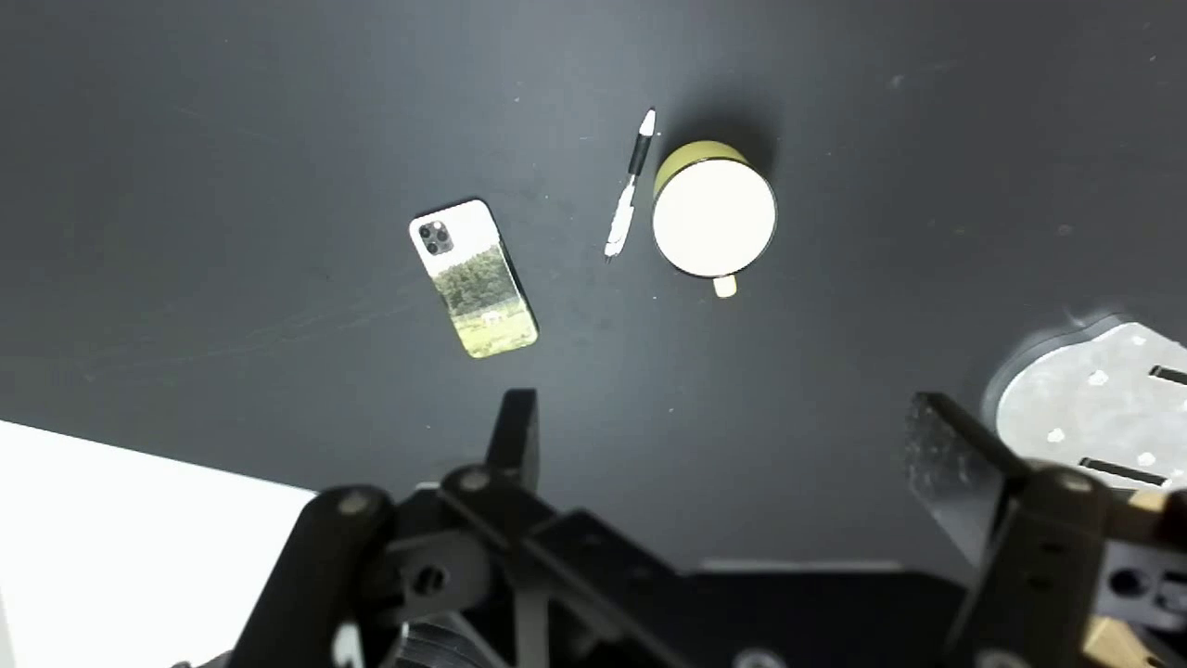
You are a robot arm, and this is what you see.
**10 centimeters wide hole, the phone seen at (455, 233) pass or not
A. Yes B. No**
A. Yes

